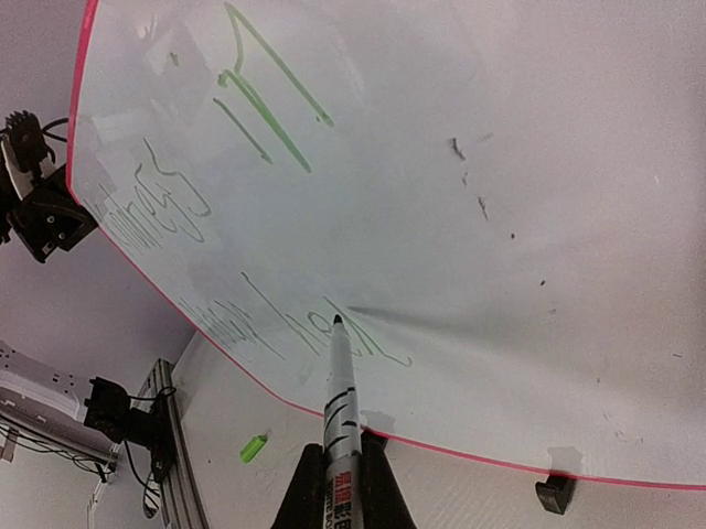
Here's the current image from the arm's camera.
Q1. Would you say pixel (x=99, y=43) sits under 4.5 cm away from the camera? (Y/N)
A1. N

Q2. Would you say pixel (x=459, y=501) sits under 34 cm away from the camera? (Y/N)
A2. Y

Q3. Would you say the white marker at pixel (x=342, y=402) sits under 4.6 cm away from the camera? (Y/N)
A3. N

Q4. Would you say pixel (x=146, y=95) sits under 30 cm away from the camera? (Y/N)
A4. Y

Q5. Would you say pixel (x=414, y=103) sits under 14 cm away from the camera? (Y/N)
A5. Y

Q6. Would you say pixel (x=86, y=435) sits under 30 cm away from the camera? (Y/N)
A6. N

